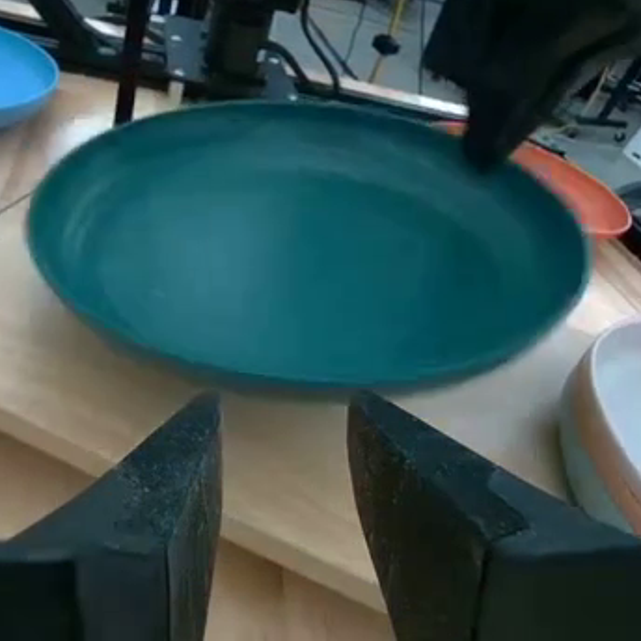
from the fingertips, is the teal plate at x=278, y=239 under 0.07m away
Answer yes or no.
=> no
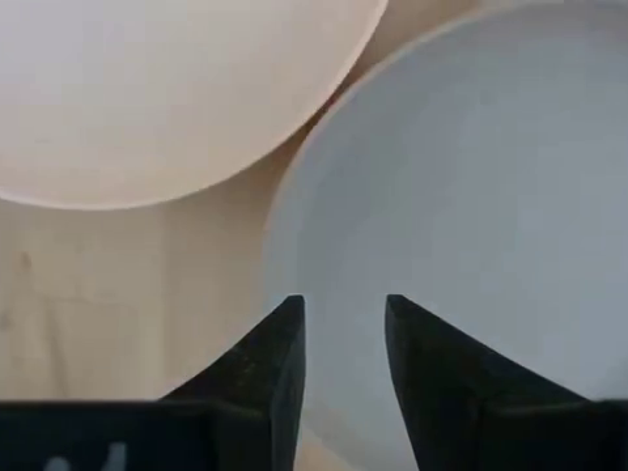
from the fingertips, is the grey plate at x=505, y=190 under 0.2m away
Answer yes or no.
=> yes
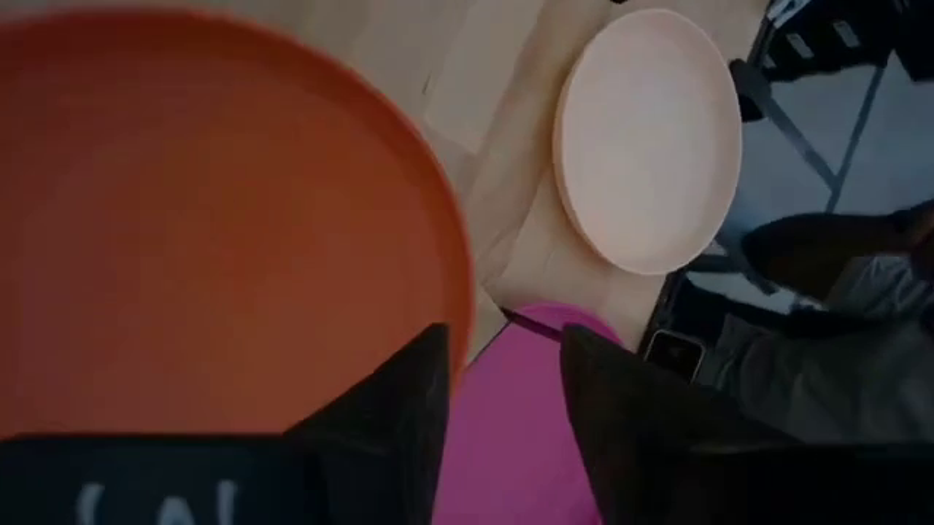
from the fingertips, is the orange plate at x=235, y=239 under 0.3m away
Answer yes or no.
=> yes
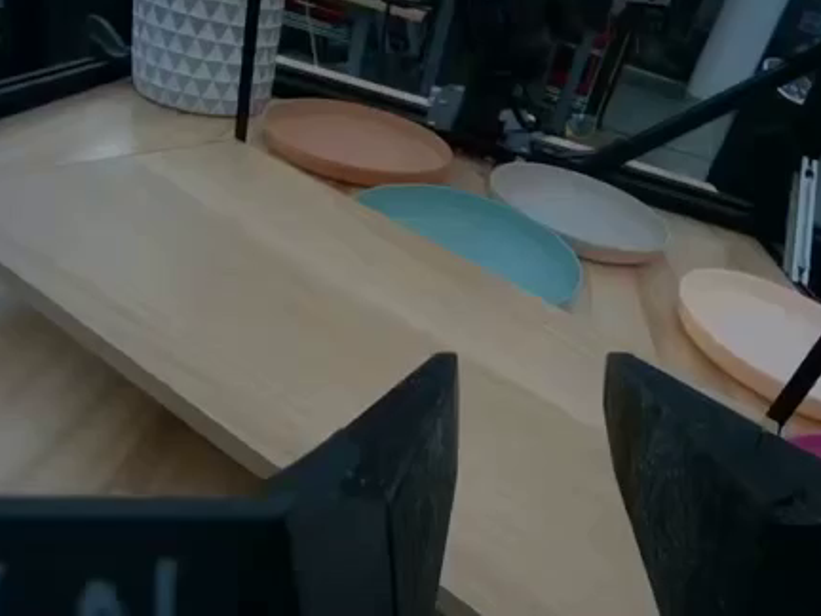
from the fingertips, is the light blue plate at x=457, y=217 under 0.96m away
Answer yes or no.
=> yes
